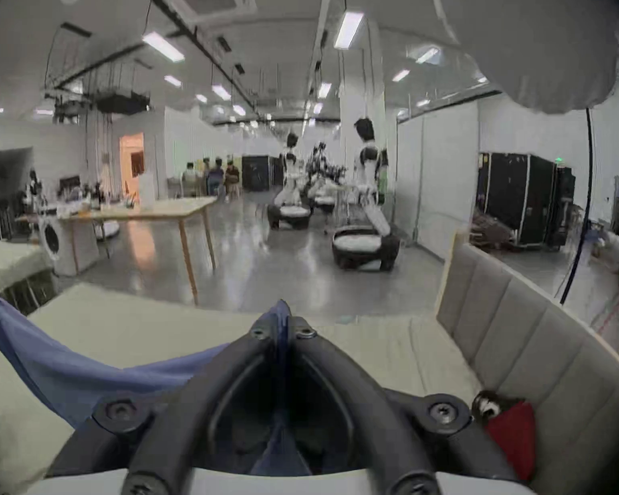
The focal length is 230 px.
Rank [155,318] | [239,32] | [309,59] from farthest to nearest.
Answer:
[309,59] → [239,32] → [155,318]

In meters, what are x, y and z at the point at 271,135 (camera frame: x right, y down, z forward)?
(-1.301, -4.006, 7.432)

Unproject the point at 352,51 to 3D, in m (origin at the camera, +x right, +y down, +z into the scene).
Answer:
(1.272, -4.874, 4.269)

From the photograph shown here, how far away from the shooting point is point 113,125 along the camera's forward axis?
4918mm

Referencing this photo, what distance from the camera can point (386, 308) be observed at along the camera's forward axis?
5.854 ft

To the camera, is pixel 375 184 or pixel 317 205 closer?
pixel 375 184

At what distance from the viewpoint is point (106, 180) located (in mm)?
5217

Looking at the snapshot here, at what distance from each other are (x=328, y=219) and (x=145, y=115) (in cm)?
651.3

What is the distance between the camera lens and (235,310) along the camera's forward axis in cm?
174.2

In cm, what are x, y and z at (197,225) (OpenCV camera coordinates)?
(-222.2, -41.4, 413.0)

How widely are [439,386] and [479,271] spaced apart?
0.398m

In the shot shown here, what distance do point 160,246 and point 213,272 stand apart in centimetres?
135.0

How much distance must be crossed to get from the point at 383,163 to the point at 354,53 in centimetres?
460.6

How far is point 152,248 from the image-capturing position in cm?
284.8

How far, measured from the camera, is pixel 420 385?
1.954 ft

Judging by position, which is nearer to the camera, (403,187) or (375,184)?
(375,184)

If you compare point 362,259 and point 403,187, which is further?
point 403,187

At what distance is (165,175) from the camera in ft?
18.675

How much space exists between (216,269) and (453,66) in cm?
892.7

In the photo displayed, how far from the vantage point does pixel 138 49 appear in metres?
2.241

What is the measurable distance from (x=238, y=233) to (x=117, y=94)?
534.6 cm

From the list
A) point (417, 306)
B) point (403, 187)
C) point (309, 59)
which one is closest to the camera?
point (417, 306)

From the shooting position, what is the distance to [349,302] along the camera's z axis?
1880 millimetres
